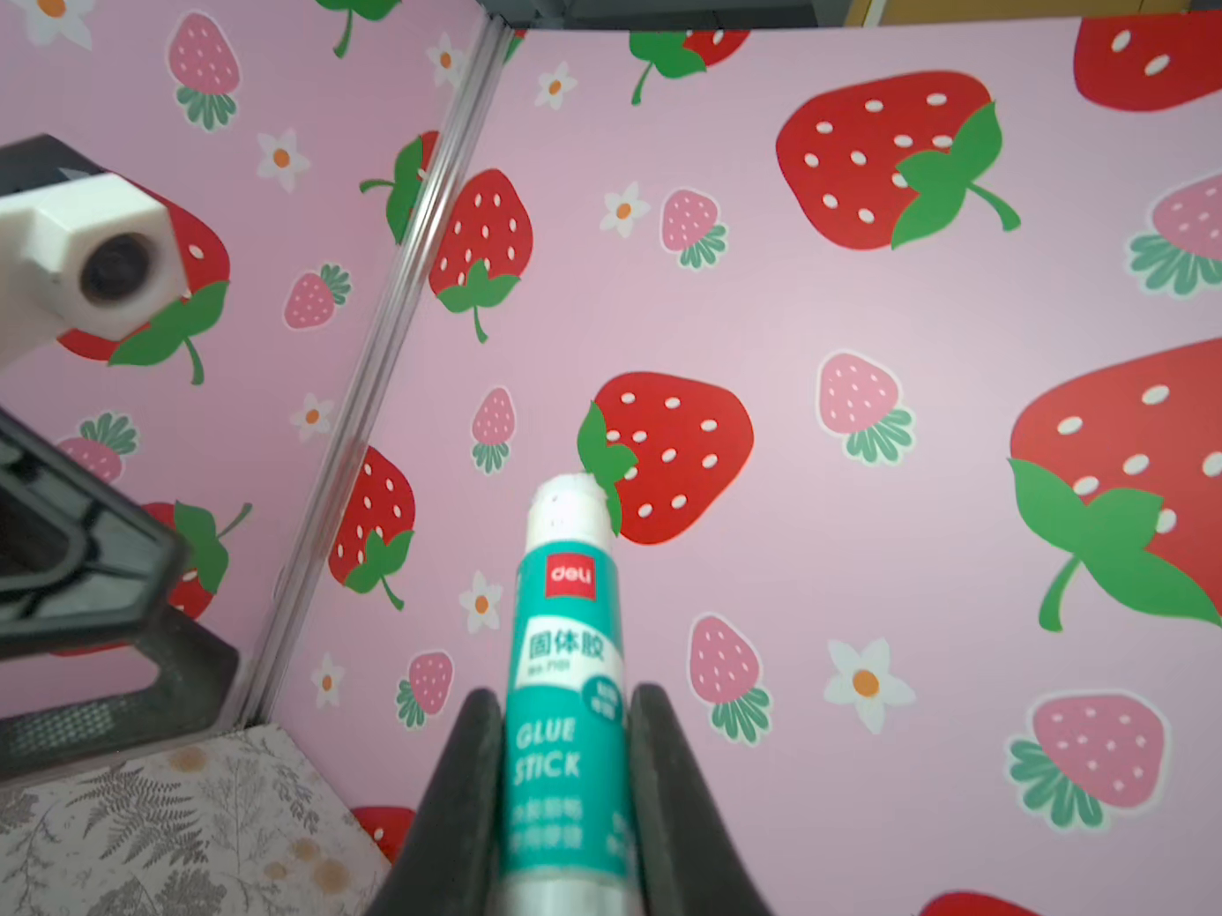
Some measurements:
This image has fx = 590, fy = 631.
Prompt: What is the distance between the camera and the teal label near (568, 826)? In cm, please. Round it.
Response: That's 7 cm.

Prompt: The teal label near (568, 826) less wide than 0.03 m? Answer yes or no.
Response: yes

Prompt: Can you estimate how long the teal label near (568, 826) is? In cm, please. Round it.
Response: Around 5 cm, longest side.

